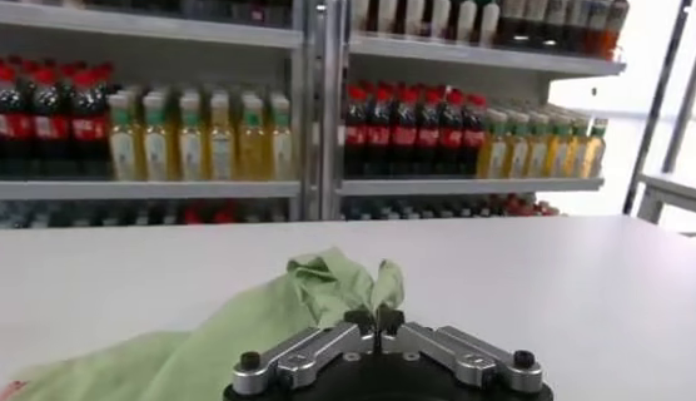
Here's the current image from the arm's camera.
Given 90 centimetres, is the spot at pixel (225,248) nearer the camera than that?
yes
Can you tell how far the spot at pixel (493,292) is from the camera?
44.5 centimetres.
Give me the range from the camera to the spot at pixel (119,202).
Roughly 117.5 centimetres.
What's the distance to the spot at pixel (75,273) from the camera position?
I'd say 40.9 centimetres.
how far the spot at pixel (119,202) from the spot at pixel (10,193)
I get 30.2 centimetres.
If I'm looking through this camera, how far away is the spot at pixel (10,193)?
Around 88.3 centimetres.
